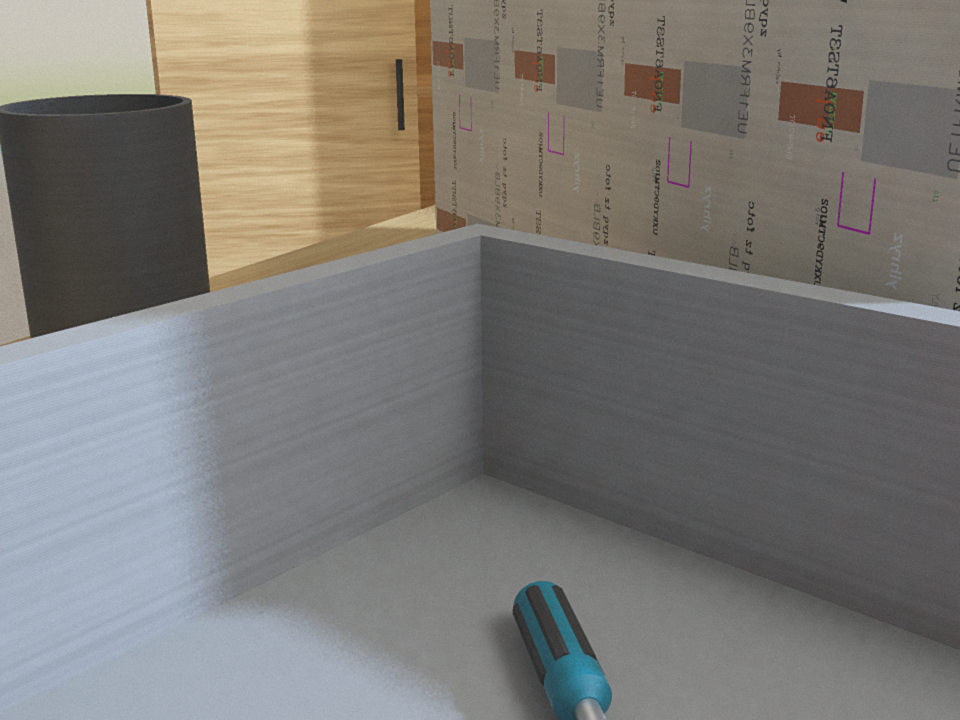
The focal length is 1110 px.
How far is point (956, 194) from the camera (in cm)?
24.6
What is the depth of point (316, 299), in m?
0.264
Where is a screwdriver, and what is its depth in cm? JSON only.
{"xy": [561, 653], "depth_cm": 22.0}
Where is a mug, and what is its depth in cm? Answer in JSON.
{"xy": [103, 205], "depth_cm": 38.0}
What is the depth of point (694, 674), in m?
0.234
